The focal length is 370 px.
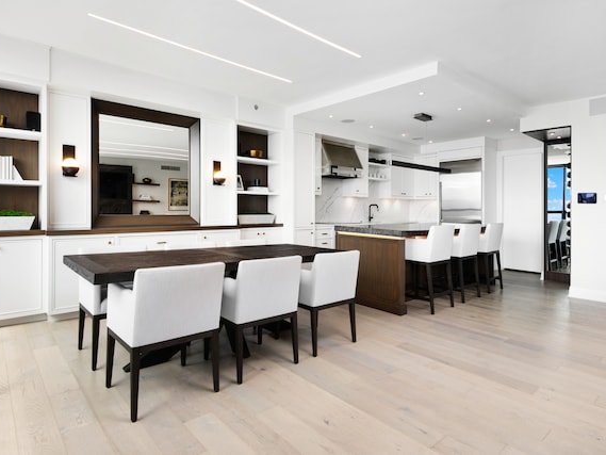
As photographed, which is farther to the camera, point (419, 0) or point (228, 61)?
point (228, 61)

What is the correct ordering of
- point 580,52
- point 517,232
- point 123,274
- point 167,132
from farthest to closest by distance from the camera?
point 517,232, point 167,132, point 580,52, point 123,274

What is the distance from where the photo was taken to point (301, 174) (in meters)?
5.83

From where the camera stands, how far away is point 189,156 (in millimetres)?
4997

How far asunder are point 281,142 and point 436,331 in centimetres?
359

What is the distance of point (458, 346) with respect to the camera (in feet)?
10.2

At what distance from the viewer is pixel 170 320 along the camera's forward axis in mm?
2035

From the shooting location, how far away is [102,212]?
168 inches

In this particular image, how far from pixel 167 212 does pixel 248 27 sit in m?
2.57

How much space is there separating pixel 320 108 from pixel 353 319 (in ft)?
10.6

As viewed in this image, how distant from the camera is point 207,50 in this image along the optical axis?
11.9 ft

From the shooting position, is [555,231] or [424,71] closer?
[424,71]

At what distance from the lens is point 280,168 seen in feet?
19.1

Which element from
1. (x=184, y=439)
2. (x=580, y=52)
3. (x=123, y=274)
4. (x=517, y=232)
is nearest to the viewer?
(x=184, y=439)

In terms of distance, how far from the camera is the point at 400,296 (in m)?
4.00

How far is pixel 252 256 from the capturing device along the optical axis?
9.71 feet

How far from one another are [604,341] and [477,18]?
2936 millimetres

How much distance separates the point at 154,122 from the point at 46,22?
168cm

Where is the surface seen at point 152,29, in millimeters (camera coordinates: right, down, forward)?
(-1309, -1724, 3194)

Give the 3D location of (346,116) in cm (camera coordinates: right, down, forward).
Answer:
(66, -169, 571)

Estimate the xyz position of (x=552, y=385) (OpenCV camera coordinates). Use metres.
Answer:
(1.59, 1.01, 2.44)

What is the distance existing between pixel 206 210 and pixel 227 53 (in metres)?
2.02

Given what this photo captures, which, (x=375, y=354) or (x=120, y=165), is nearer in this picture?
(x=375, y=354)
